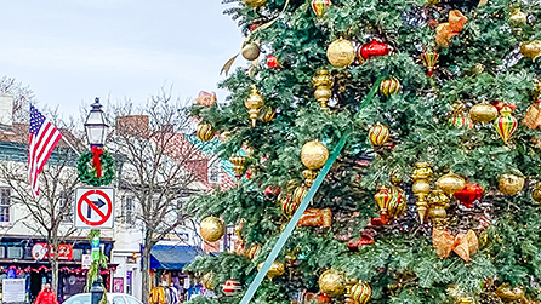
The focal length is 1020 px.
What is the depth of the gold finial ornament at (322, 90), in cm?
811.7
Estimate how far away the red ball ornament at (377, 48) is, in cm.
791.4
